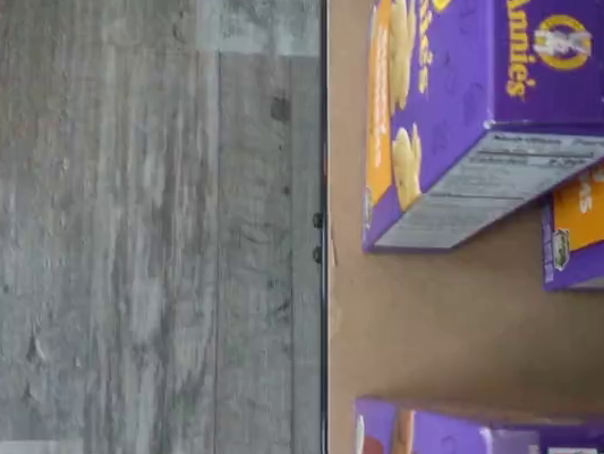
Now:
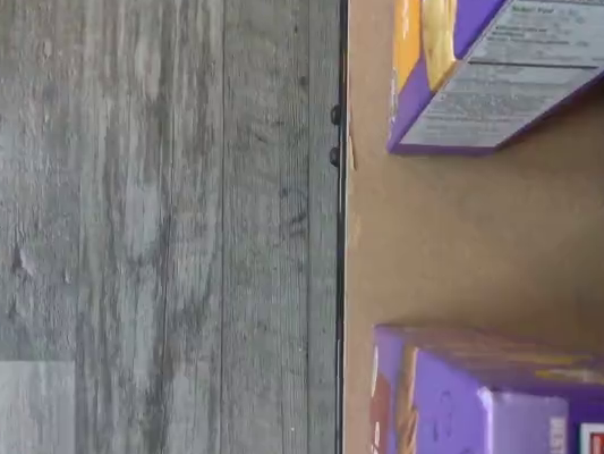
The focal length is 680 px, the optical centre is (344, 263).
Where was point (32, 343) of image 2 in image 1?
[43, 423]
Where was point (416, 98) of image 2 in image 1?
[388, 213]
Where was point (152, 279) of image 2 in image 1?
[154, 362]
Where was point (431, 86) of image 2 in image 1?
[401, 207]
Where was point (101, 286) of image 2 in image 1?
[108, 370]
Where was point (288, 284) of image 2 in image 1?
[274, 364]
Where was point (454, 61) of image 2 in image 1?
[420, 194]
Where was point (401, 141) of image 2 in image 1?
[375, 243]
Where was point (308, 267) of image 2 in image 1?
[292, 349]
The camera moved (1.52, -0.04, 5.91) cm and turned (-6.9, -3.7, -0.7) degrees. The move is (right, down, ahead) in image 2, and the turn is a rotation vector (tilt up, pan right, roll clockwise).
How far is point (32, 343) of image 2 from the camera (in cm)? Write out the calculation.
In image 1: (43, 423)
Lens distortion: small
Corrected for the turn = (43, 423) rotated by (6.9, 3.7, 0.7) degrees = (98, 332)
Parallax in x = 98 - 32 = 66 px
Pixels from centre = 98 - 344 = -246 px
Depth = (focal length * move right - pixels from centre * move ahead) / parallax = (680 * 1.52 - (-246) * 5.91) / 66 = (1033.6 - (-1453.86)) / 66 = 2487.46 / 66 = 37.7 cm
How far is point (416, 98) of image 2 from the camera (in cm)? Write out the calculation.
In image 1: (388, 213)
Lens distortion: small
Corrected for the turn = (388, 213) rotated by (6.9, 3.7, 0.7) degrees = (435, 130)
Parallax in y = 130 - 98 = 32 px
Pixels from centre = 130 - 263 = -133 px
Depth = (focal length * move down - pixels from centre * move ahead) / parallax = (680 * (-0.04) - (-133) * 5.91) / 32 = (-27.2 - (-786.03)) / 32 = 758.83 / 32 = 23.7 cm
